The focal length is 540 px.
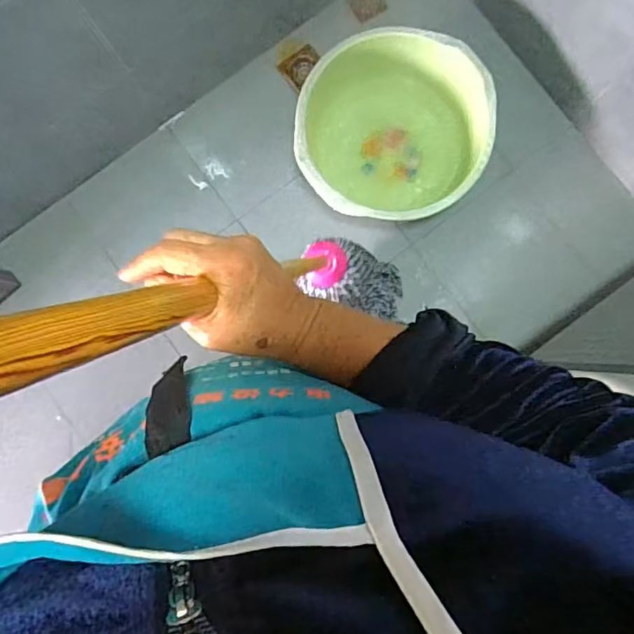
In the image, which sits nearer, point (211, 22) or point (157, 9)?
point (157, 9)

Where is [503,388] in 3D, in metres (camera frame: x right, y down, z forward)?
(0.115, 0.044, 0.334)

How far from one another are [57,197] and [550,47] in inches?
45.68

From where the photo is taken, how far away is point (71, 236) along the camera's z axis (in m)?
1.345

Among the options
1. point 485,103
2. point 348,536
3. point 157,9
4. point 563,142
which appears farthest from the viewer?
point 563,142

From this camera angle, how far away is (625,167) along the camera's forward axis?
1.243 m

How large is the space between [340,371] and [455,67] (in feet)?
3.209

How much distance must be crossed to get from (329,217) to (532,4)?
24.43 inches

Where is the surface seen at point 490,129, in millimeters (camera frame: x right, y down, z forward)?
(347, -375, 1084)

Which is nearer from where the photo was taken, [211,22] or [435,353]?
[435,353]

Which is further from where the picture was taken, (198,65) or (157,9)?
(198,65)

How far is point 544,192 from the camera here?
1.264 meters

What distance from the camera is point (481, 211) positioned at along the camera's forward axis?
1.262 metres

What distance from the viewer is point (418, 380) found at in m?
0.348

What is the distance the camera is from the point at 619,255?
4.088 feet

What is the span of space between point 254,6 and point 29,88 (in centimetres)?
50.3

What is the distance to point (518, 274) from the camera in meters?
1.286

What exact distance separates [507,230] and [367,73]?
18.92 inches

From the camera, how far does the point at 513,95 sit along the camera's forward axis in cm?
121.0

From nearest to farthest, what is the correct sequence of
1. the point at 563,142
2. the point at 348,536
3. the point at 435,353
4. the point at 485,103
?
1. the point at 348,536
2. the point at 435,353
3. the point at 485,103
4. the point at 563,142

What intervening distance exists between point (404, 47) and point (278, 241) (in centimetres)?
49.5

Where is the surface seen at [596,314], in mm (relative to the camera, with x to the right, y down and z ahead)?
(500, -4, 971)

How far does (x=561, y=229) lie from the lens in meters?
1.272
